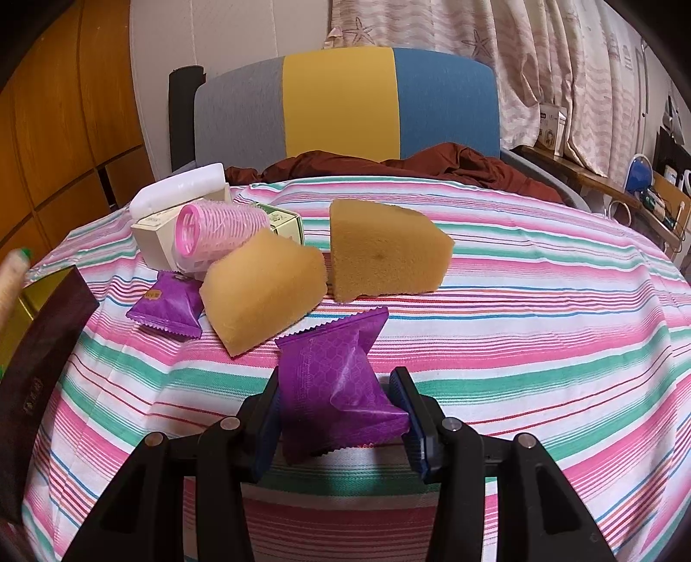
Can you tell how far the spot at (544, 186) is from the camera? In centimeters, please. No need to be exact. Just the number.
44
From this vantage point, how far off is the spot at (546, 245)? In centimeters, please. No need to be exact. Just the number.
22
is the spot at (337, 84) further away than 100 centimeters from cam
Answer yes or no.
No.
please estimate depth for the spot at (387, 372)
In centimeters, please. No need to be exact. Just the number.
13
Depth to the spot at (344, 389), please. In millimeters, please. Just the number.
90
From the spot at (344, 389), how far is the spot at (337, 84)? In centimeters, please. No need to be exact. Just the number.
92
